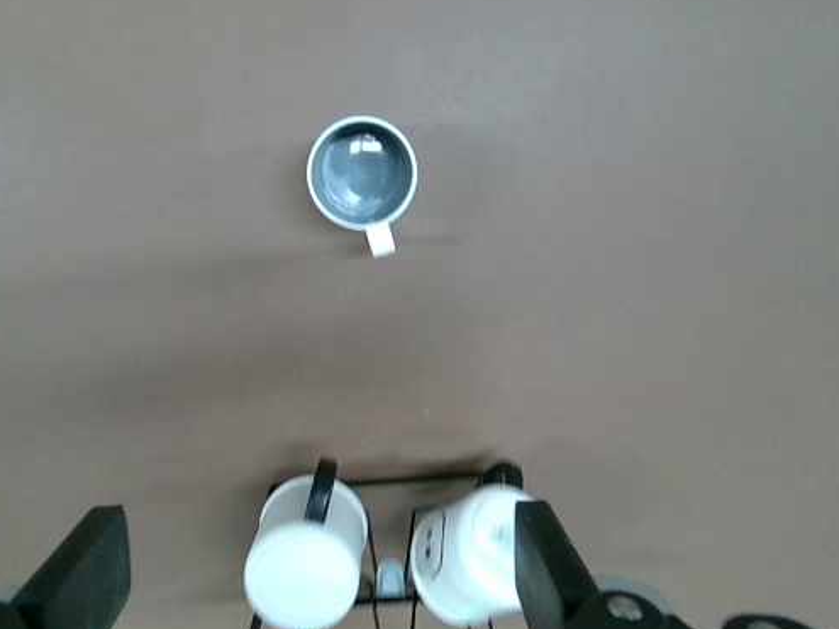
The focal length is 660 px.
[request] How far left/right, up/down and in/out from the fingertips is the cup near x=302, y=568?
[reply] left by 3.3 cm, down by 19.4 cm, forward by 30.2 cm
